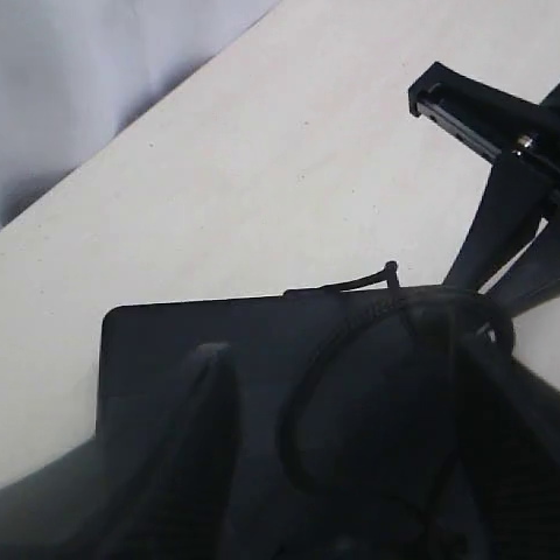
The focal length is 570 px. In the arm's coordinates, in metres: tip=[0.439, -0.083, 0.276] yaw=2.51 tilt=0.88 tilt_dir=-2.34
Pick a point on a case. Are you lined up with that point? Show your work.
Case: at (191, 340)
Where the gripper would land, going straight down: (267, 515)
Gap right in the picture ≈ -0.056 m
Gap up in the picture ≈ 0.100 m
Picture right, in the arm's axes = (cos(yaw), sin(yaw)) = (cos(2.51), sin(2.51)) = (-0.807, 0.590)
Picture up, in the arm's axes = (-sin(yaw), cos(yaw)) = (-0.590, -0.807)
Move = gap right × picture right + gap up × picture up = -0.056 × (-0.807, 0.590) + 0.100 × (-0.590, -0.807) = (-0.014, -0.114) m
Target = tip + move = (0.439, -0.083) + (-0.014, -0.114) = (0.425, -0.197) m
Distance to move = √((-0.014)² + (-0.114)²) = 0.115 m
Lined up (within 0.02 m)? 0.115 ≥ 0.02, so no
